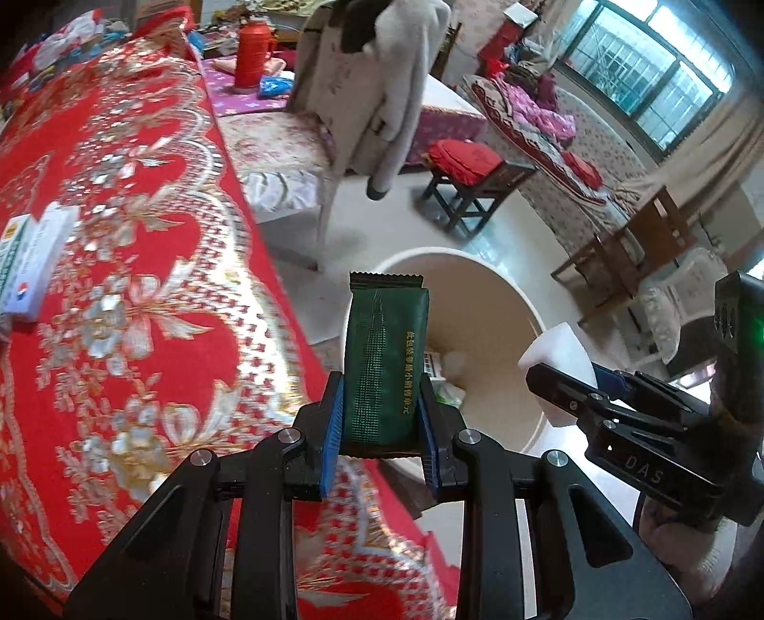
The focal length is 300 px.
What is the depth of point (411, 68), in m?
0.411
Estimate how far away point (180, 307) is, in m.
0.171
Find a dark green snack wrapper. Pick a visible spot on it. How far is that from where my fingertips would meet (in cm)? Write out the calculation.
Where the fingertips would meet: pixel (377, 388), depth: about 13.1 cm
Dark green snack wrapper: pixel (388, 311), depth: about 11.5 cm
Forward = object depth - fingertip depth = 11.5 - 13.1 = -1.6 cm
Right of the fingertips: about 0.4 cm
Down from the fingertips: about -3.5 cm
Distance = sqrt(forward^2 + right^2 + down^2) = sqrt((-1.6)^2 + 0.4^2 + (-3.5)^2) = 3.9 cm
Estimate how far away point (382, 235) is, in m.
1.279
